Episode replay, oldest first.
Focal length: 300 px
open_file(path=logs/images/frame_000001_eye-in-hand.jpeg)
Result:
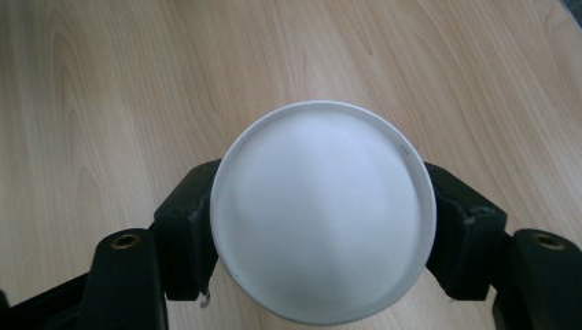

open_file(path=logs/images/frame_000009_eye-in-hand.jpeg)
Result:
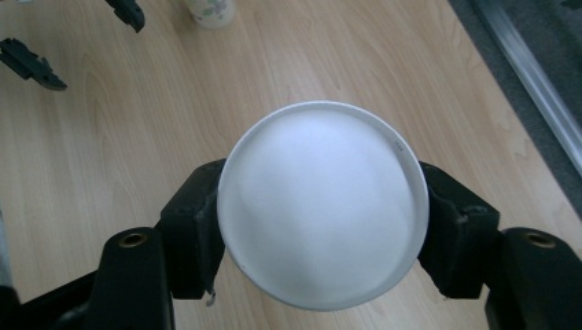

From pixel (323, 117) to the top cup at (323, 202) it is 2.3 centimeters.
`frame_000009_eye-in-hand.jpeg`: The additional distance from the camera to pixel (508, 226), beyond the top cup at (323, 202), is 25.0 centimeters.
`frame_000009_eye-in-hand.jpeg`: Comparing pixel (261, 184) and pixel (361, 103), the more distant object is pixel (361, 103).
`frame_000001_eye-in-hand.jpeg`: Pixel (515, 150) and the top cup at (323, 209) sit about 25.7 centimeters from each other.
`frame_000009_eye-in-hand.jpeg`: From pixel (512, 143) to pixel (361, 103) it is 18.5 centimeters.
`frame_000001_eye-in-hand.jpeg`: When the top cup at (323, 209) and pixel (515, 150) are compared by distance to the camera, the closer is the top cup at (323, 209).
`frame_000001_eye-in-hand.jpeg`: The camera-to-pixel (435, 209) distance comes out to 7.3 centimeters.
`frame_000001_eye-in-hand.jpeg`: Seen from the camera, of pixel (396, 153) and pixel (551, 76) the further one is pixel (551, 76).
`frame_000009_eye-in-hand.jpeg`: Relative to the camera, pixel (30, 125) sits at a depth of 35.3 centimeters.
